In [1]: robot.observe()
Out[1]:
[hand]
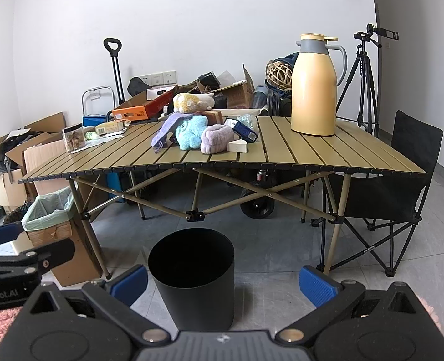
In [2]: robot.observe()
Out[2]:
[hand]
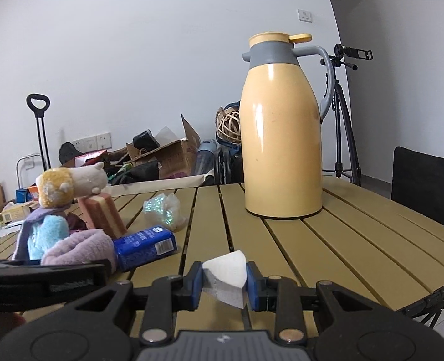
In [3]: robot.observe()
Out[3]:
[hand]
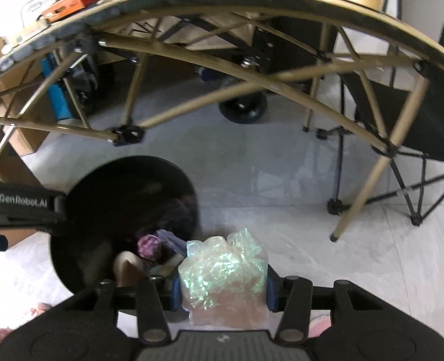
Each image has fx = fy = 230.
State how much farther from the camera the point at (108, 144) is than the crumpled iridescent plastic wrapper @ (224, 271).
27.0 in
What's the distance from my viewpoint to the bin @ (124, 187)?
14.6 in
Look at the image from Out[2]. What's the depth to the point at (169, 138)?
42.0 in
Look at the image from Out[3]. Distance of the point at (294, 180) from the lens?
25.5 in
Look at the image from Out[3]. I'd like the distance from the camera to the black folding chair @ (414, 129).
15.6 in
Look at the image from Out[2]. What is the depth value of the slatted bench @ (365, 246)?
9.4 in
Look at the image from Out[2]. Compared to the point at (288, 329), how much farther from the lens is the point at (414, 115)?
59.3 in
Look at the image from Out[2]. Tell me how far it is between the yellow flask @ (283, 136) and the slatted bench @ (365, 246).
7.5 in
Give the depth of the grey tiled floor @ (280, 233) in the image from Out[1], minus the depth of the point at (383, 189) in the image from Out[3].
15.6 in
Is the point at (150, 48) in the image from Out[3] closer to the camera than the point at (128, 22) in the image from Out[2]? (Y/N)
Y
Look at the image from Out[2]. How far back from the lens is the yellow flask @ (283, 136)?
13.2 in
